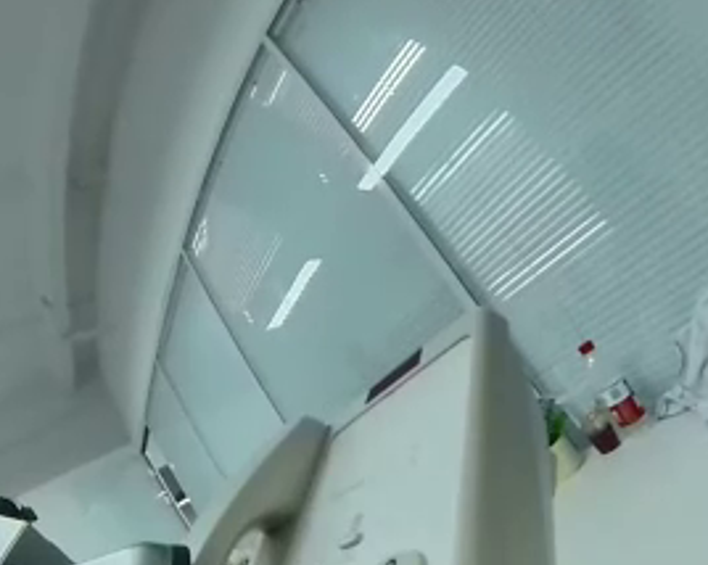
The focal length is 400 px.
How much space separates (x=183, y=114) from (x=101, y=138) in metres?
1.230

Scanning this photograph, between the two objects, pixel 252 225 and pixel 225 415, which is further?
pixel 225 415

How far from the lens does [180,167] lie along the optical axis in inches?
75.30

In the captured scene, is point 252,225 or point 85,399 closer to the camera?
point 252,225

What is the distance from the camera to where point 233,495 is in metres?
0.121

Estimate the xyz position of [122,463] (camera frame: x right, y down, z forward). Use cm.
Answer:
(-277.9, 193.7, 413.3)

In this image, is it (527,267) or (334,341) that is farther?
(334,341)

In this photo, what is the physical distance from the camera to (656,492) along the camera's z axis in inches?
15.96

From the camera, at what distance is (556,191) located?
796mm

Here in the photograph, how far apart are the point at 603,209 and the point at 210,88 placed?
5.100 feet

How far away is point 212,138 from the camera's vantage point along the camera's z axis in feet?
5.429

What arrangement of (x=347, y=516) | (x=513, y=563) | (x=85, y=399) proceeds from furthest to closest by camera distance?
(x=85, y=399), (x=347, y=516), (x=513, y=563)

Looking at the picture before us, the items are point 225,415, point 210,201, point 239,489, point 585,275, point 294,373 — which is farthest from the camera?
point 225,415

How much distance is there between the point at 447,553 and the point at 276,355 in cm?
163.0

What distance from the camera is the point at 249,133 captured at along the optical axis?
4.955ft

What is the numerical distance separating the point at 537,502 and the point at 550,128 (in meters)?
0.882

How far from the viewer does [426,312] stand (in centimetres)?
107.2

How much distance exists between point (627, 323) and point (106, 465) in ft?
17.029

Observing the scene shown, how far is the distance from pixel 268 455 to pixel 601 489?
669 millimetres

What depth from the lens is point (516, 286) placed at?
0.888 m

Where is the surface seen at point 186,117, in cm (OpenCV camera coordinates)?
(-75.9, -75.9, 181.0)

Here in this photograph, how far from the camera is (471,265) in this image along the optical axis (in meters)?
0.967

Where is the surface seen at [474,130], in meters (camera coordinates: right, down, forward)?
(0.267, -0.364, 0.913)
